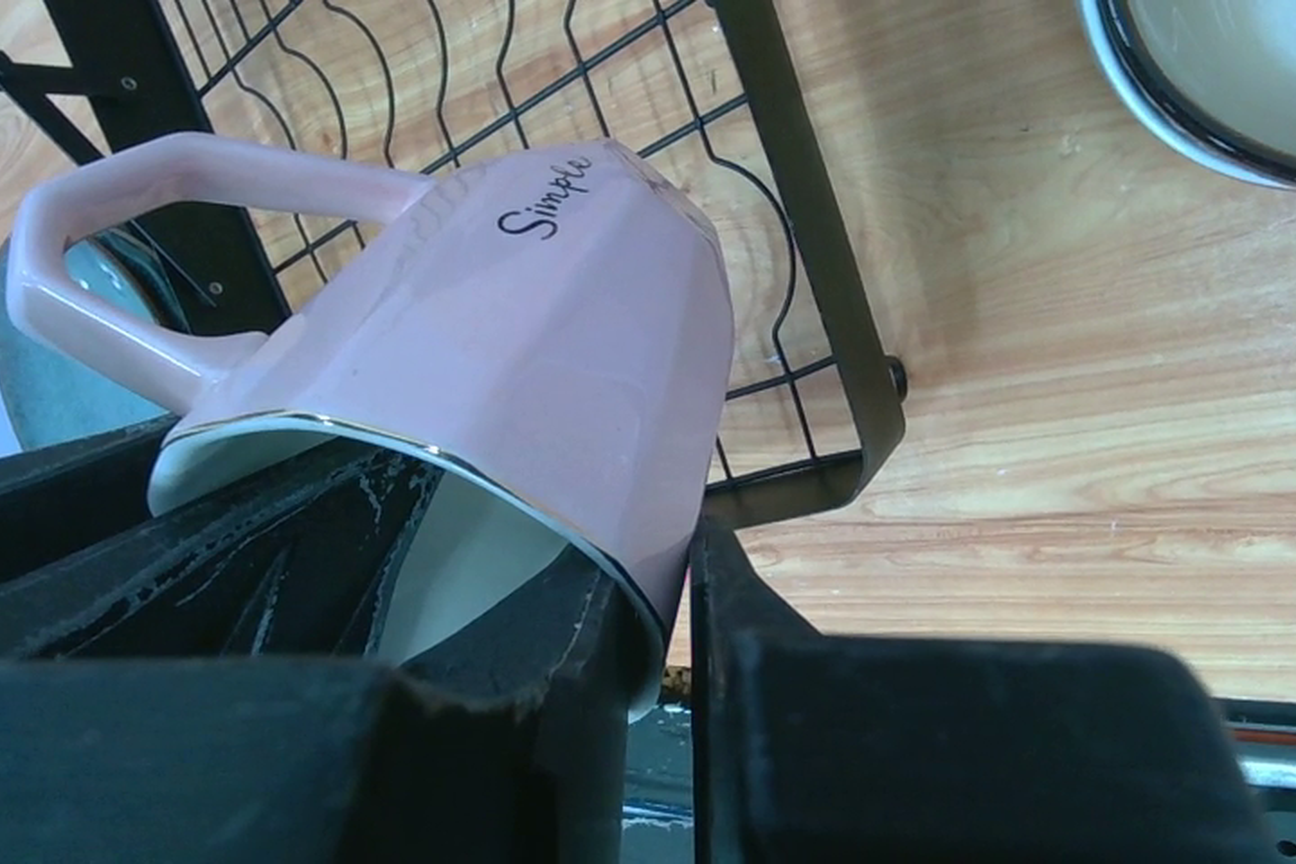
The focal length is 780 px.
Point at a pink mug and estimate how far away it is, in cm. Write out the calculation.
Location: (508, 350)
Endpoints: (8, 299), (711, 444)
Apparent size = √((711 − 8)² + (444 − 299)²) = 718 px
Actual size ≈ 10.5 cm
Distance from the camera = focal length × actual size ÷ apparent size = 780 × 10.5 ÷ 718 = 11.4 cm
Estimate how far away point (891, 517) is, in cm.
29.4
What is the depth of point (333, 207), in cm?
14.3
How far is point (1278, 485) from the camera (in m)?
0.232
